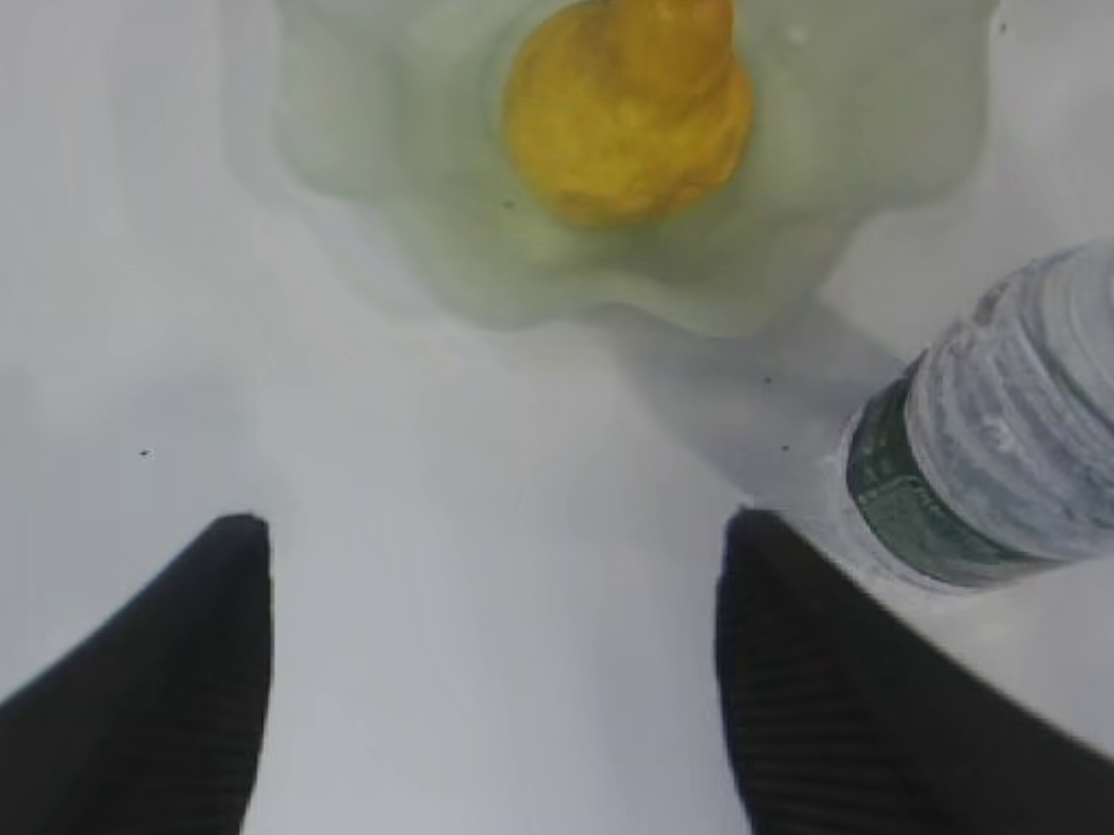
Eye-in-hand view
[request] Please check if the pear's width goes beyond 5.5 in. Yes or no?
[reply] no
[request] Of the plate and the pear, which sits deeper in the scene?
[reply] the plate
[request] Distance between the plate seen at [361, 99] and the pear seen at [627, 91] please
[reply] about 3.7 in
